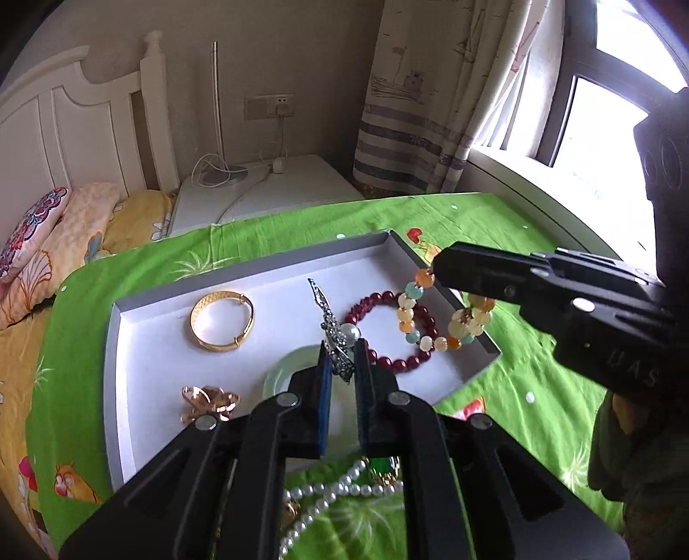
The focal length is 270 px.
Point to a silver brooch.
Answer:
(330, 321)

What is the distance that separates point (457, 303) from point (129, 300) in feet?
0.949

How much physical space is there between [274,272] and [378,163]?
58.8 centimetres

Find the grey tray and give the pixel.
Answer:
[113, 345]

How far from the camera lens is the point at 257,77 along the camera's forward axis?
63.8 centimetres

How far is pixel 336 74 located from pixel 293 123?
24.2 cm

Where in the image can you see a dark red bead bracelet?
(388, 345)

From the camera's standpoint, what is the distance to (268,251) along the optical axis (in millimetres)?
282

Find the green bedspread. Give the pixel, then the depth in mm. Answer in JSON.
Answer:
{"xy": [517, 388], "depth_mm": 182}

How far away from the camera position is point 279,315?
0.219 m

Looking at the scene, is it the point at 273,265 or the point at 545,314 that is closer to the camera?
the point at 545,314

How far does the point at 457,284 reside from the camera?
10.8 centimetres

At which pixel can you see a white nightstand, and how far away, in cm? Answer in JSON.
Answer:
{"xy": [267, 190], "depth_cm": 68.2}

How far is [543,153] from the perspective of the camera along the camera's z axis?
628 mm

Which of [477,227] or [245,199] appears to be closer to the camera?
[477,227]

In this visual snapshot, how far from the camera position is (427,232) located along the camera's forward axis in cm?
33.5

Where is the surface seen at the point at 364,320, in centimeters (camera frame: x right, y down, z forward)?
(1.7, 3.1, 22.4)

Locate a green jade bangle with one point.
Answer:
[276, 379]

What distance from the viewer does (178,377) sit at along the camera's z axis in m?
0.166

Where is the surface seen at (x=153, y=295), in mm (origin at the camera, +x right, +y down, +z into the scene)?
(-168, 10, 191)

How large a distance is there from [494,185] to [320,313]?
508mm

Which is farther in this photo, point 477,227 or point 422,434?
point 477,227

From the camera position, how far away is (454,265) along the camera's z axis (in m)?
0.107
